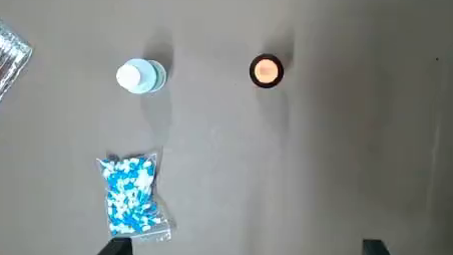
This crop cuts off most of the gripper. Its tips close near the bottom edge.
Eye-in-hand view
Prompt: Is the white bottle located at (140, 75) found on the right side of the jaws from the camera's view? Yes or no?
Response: no

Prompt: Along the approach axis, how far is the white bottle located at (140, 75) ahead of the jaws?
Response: 33.3 cm

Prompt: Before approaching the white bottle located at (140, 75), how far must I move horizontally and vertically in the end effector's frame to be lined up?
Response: 15.8 cm left; 6.2 cm up

